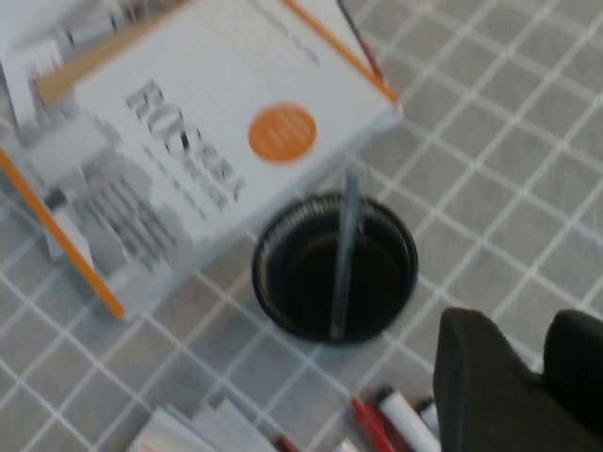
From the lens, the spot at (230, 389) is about 40 cm away.
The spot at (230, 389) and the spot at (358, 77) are 24 cm apart.
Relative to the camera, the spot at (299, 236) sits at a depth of 36 cm.
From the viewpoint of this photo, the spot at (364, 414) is 37 cm away.
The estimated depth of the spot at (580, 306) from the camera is 37 cm.
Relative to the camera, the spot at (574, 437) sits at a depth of 7 cm.
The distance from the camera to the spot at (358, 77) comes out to 42 cm.
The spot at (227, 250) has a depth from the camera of 42 cm.
